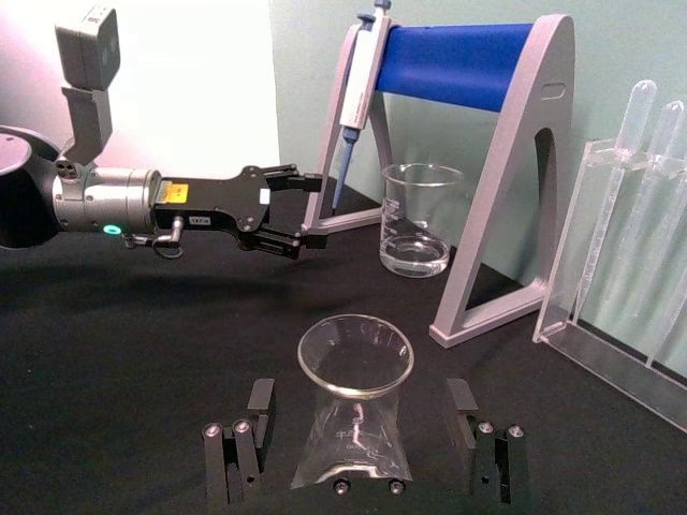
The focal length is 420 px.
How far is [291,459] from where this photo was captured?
0.285 m

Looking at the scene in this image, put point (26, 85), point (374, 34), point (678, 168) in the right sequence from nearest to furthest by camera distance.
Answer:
point (678, 168)
point (374, 34)
point (26, 85)

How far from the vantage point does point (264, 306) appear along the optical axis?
44.8cm

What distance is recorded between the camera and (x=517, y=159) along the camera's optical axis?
0.340 meters

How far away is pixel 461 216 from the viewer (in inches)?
22.61

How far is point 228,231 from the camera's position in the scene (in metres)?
0.373

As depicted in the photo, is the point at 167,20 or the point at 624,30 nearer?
the point at 624,30

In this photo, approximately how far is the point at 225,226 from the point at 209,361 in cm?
11.9

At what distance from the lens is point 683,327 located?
0.354 meters

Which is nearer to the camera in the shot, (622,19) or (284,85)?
(622,19)

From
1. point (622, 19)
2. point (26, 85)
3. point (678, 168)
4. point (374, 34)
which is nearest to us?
point (678, 168)

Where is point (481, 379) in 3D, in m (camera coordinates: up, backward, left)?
(-0.103, -0.355, -0.118)

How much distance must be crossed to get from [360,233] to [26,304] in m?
0.412

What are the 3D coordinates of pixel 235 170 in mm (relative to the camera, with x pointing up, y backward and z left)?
(219, -1052, 263)

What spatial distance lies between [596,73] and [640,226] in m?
0.142

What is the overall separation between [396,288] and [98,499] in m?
0.332

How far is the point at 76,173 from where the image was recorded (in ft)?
1.078

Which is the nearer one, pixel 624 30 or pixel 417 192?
pixel 624 30

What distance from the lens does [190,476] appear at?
274mm

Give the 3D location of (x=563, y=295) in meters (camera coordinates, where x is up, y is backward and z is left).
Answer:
(-0.035, -0.385, -0.203)

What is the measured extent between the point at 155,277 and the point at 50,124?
0.588 meters

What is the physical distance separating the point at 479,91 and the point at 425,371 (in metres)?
0.246

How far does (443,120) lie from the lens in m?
0.552
